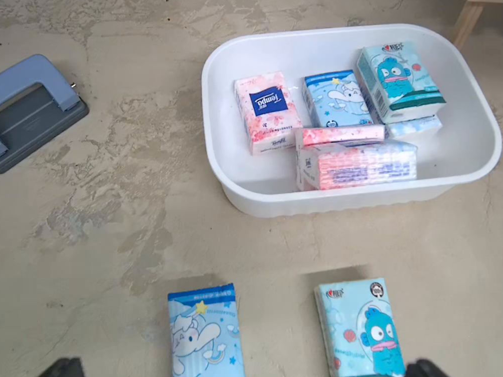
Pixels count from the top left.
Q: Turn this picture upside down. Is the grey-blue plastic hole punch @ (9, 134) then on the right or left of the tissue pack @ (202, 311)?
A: right
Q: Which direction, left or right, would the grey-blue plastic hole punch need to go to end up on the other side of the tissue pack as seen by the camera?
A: right
